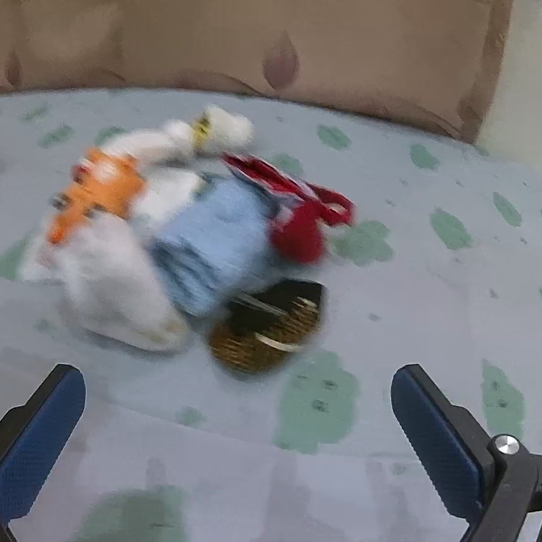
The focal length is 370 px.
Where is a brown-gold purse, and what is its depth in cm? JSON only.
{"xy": [270, 331], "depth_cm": 19.7}
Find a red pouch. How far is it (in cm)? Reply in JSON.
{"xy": [300, 220], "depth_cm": 22.4}
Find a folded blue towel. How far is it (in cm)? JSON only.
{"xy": [223, 244], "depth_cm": 20.1}
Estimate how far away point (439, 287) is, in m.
0.259
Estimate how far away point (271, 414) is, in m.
0.184
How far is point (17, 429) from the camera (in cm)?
6.9
